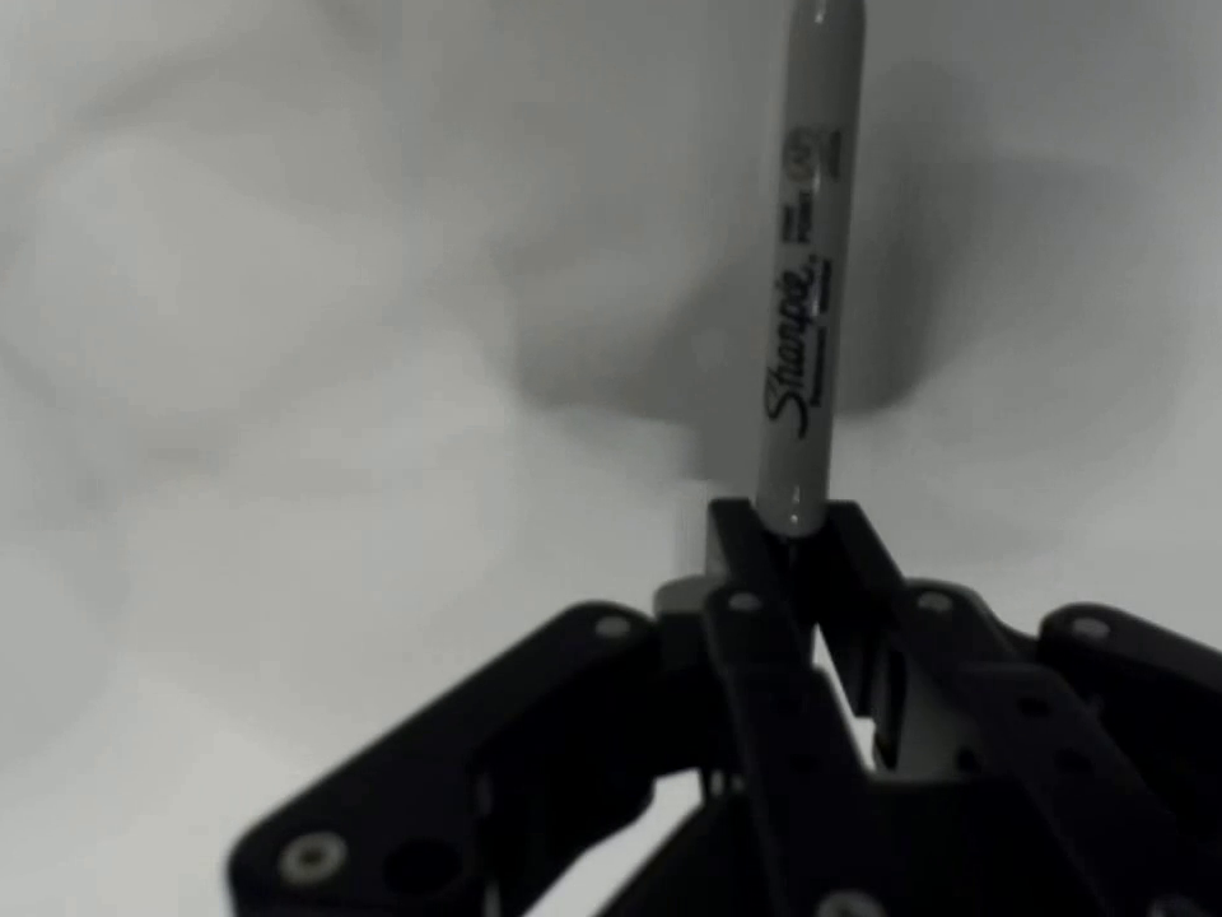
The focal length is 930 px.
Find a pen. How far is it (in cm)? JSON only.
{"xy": [810, 256], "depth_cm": 14.8}
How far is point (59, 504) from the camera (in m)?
0.21
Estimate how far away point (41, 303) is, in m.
0.19
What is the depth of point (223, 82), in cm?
17.1
